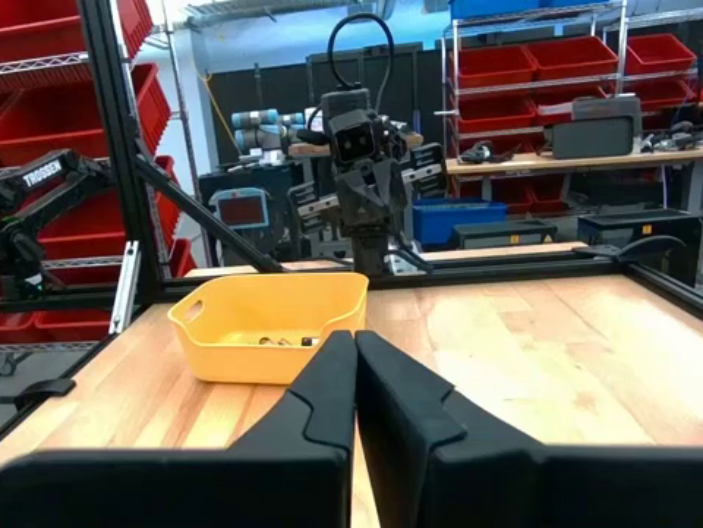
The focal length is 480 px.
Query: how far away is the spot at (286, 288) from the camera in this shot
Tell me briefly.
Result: The spot at (286, 288) sits about 56.0 cm away.
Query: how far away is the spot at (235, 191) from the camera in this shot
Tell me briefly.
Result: The spot at (235, 191) sits about 261.8 cm away.
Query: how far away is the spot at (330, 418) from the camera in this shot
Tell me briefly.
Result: The spot at (330, 418) sits about 6.6 cm away.
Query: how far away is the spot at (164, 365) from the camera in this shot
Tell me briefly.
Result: The spot at (164, 365) sits about 53.7 cm away.
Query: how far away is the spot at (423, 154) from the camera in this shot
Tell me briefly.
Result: The spot at (423, 154) sits about 56.9 cm away.
